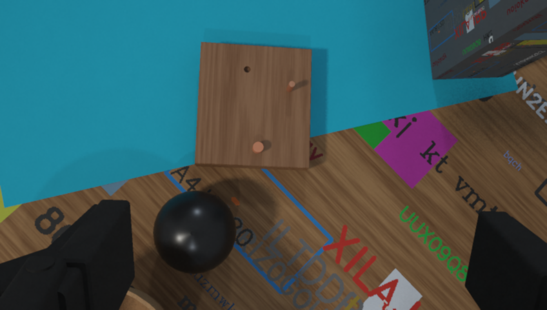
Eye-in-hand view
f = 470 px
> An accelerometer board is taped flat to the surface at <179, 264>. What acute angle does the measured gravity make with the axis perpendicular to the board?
53 degrees
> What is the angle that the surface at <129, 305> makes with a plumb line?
90 degrees
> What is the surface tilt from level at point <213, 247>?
36 degrees
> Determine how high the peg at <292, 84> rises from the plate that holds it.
0.6in
